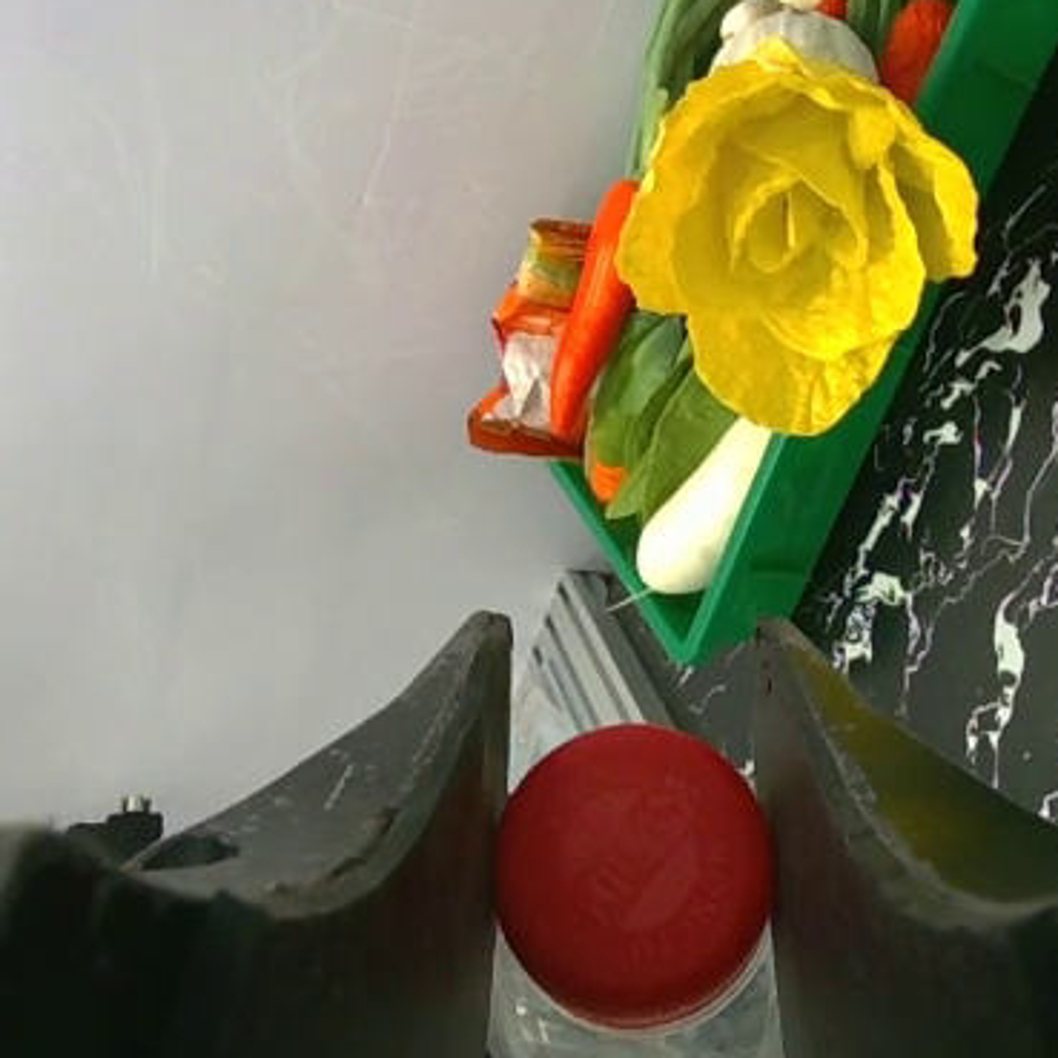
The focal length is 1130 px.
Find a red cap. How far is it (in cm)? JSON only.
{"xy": [632, 841], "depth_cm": 11.8}
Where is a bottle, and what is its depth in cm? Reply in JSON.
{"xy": [632, 1004], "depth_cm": 11.3}
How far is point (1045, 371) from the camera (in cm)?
46.4
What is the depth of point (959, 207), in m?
0.39
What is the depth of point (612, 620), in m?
0.79
